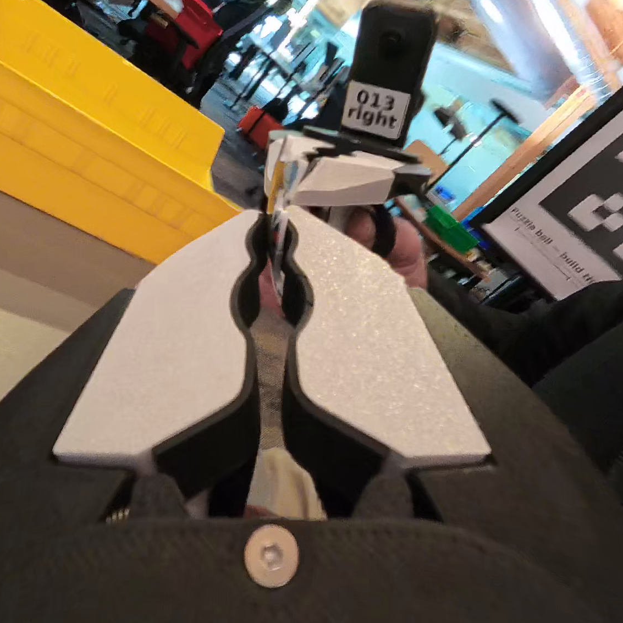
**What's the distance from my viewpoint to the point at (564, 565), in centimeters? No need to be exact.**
Approx. 6 cm

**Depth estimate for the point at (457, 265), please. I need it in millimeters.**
Approx. 2787 mm

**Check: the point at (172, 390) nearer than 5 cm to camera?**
No

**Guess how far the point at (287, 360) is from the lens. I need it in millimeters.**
Approx. 79 mm

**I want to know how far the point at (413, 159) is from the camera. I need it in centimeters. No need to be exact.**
Approx. 25 cm

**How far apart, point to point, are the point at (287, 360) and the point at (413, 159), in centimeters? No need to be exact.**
Approx. 20 cm

